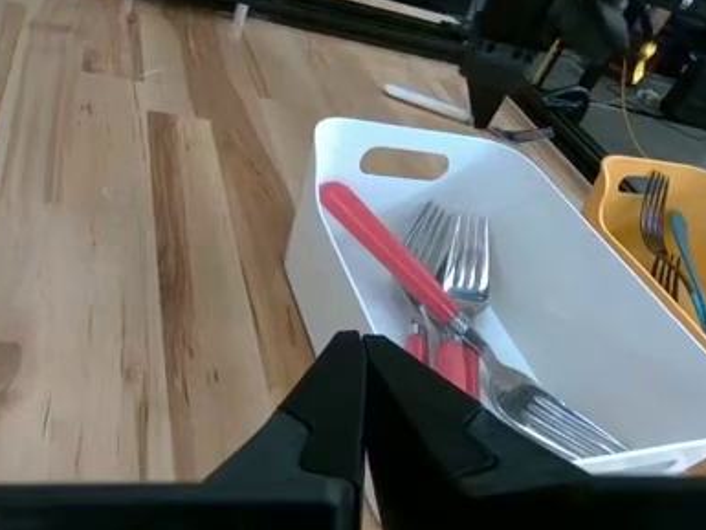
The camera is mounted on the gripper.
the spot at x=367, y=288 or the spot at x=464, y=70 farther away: The spot at x=464, y=70.
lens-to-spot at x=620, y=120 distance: 375 centimetres.
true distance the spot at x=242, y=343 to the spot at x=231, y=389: 3 centimetres.
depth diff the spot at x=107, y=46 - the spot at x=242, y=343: 17 centimetres.
